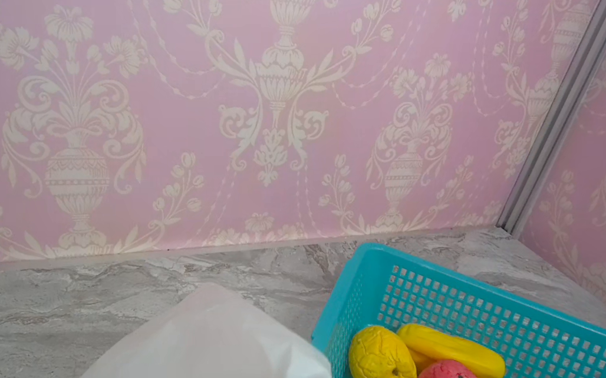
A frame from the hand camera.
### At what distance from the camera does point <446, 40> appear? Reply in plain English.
Around 27.2 in.

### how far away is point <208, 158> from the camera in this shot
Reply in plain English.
It's 24.2 in away.

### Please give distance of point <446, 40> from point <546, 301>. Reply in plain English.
Approximately 18.1 in.

